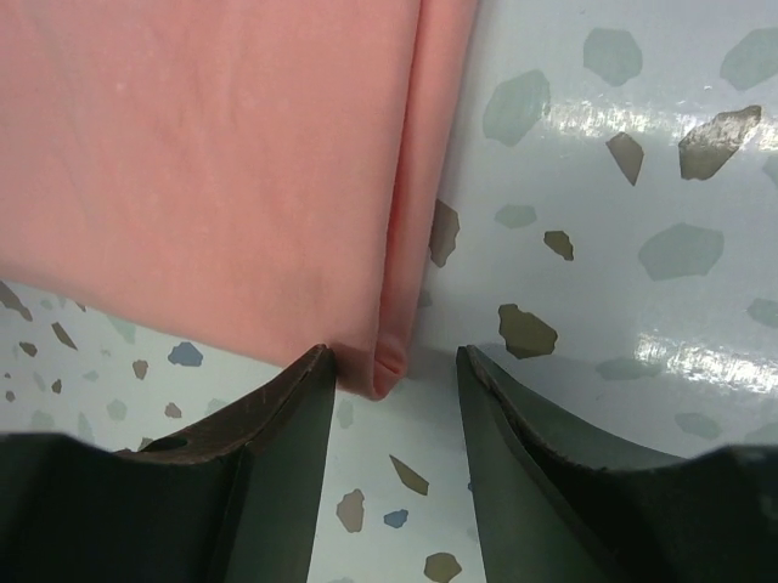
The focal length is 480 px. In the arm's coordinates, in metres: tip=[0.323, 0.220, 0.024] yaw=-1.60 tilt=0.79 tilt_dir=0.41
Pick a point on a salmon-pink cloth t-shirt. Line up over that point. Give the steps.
Salmon-pink cloth t-shirt: pixel (220, 167)
Spot straight below the gripper: (394, 356)
Offset right in the picture: about -0.056 m
Offset up in the picture: about 0.058 m
Picture right, in the arm's axes = (cos(yaw), sin(yaw)) = (cos(-1.60), sin(-1.60)) = (-0.029, -1.000)
Picture up, in the arm's axes = (-sin(yaw), cos(yaw)) = (1.000, -0.029)
Move = offset right * picture right + offset up * picture up = -0.056 * (-0.029, -1.000) + 0.058 * (1.000, -0.029) = (0.060, 0.054) m
Target = tip + move = (0.323, 0.220) + (0.060, 0.054) = (0.383, 0.274) m
Distance to move = sqrt(0.060^2 + 0.054^2) = 0.081 m
Lined up already (within 0.02 m)? 0.081 >= 0.02, so no
